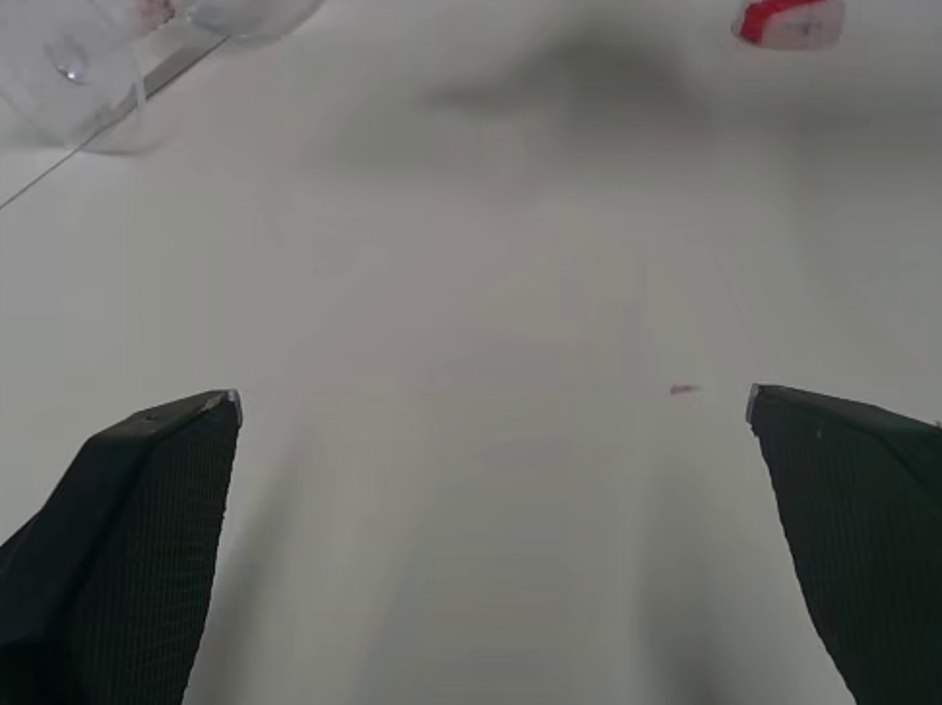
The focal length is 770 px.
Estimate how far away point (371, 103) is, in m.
0.292
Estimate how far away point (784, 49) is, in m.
0.301
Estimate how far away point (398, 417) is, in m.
0.173
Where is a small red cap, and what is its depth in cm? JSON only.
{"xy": [780, 18], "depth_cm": 30.0}
